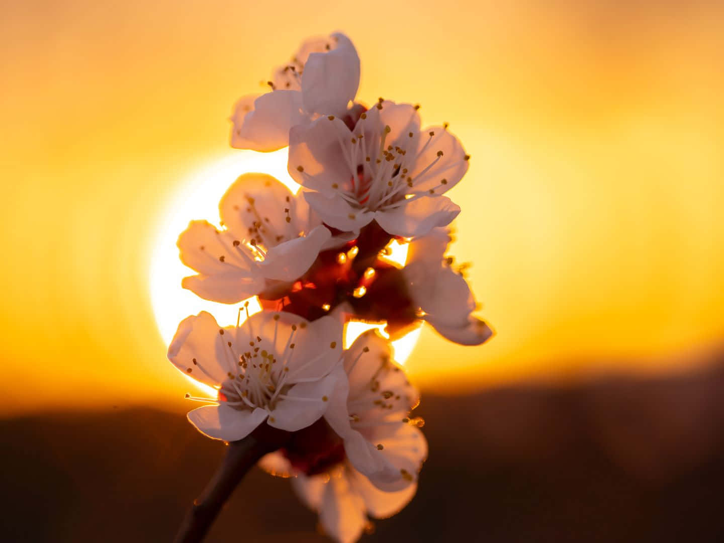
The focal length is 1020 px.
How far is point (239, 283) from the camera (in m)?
0.145
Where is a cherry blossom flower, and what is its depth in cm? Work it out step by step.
Location: (378, 170)
Edges: (289, 159), (458, 180)
Apparent size = sqrt((458 - 289)^2 + (180 - 159)^2) = 170 px
Physical size: about 2.5 cm
Depth = focal length * physical size / apparent size = 1020 * 2.5 / 170 = 15.0 cm
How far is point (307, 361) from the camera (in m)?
0.142
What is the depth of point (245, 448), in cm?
13.3
